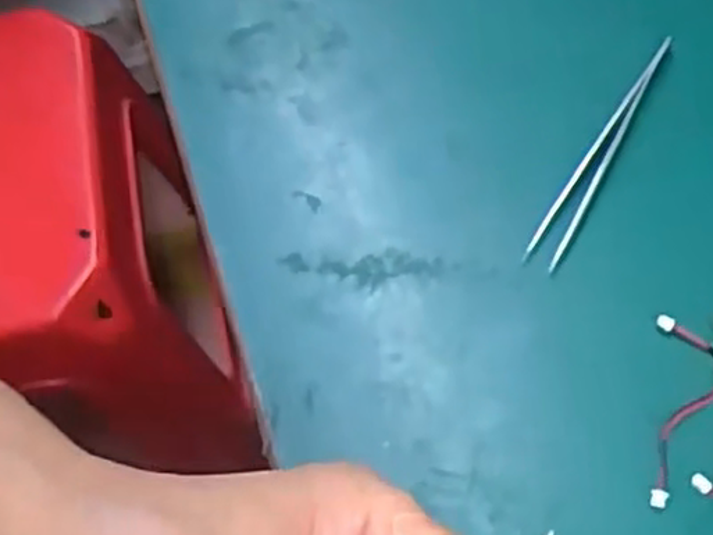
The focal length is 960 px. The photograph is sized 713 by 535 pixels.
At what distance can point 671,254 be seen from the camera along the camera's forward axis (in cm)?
31.8

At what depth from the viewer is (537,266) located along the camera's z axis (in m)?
0.325

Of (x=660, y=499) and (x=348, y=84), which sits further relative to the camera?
(x=348, y=84)

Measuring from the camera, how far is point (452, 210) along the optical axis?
34.1cm

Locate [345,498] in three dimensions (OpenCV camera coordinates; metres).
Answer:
(-0.003, 0.056, 0.235)

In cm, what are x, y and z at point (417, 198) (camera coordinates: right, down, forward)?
(2.2, -2.6, 34.8)

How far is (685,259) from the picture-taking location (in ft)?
1.037

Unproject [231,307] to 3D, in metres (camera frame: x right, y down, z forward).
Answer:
(-0.043, 0.014, 0.335)

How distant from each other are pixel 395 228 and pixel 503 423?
0.264 feet

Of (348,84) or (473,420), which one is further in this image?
(348,84)

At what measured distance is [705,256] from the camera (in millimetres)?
315

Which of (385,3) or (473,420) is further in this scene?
(385,3)

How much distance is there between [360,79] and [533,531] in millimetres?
190

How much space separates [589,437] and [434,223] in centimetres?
9.2

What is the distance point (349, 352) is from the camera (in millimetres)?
321

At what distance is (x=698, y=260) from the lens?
314 mm

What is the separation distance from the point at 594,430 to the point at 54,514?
6.22 inches

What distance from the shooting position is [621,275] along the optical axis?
1.040 feet

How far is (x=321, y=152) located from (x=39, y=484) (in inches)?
6.61

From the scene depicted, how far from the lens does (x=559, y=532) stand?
28.3 cm

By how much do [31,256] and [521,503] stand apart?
1.645 feet
